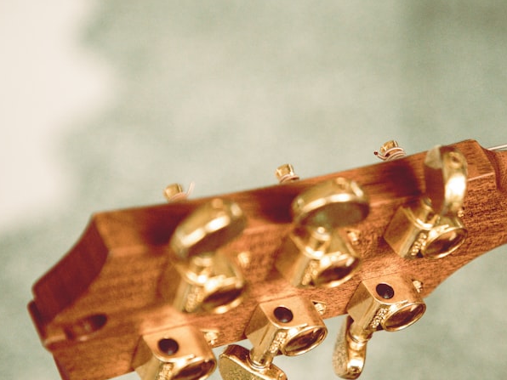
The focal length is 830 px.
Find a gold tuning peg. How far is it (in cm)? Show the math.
Position in the image: (206, 259)
Edges: (197, 310), (215, 199)
Apparent size = sqrt((215 - 197)**2 + (310 - 199)**2) = 112 px
Real size ~ 3.6 cm
Depth = focal length * real size / apparent size = 830 * 3.6 / 112 = 26.7 cm
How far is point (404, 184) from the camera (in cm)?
31.9
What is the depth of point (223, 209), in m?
0.251
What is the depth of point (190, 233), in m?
0.249
